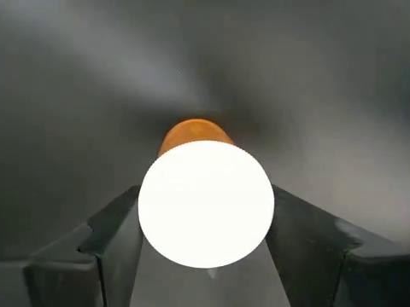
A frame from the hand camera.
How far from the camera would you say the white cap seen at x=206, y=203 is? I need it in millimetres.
Approximately 93 millimetres

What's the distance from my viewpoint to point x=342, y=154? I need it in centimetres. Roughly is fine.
Approximately 18 centimetres

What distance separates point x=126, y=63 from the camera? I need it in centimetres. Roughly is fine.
Approximately 17 centimetres

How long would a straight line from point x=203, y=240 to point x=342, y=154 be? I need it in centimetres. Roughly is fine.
Approximately 12 centimetres

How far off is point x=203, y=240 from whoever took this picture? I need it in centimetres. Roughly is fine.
Approximately 9 centimetres

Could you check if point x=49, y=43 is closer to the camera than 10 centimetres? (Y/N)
N

